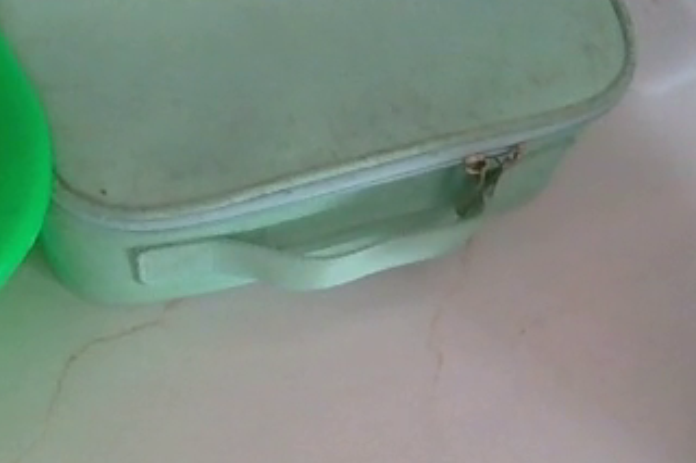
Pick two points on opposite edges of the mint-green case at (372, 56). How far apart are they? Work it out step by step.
Physical size ≈ 23.4 cm
Opposite edges: (20, 56), (629, 56)
Size in the image = 629 - 20 = 609 px
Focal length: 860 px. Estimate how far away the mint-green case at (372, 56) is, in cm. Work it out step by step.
Distance from the camera = focal length · physical size / size in the image = 860 · 23.4 / 609 = 33.0 cm
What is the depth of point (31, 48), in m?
0.30
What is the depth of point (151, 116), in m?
0.30
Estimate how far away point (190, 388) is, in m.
0.36
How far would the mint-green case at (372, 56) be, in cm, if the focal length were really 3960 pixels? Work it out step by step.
Distance from the camera = focal length · physical size / size in the image = 3960 · 23.4 / 609 = 152.2 cm
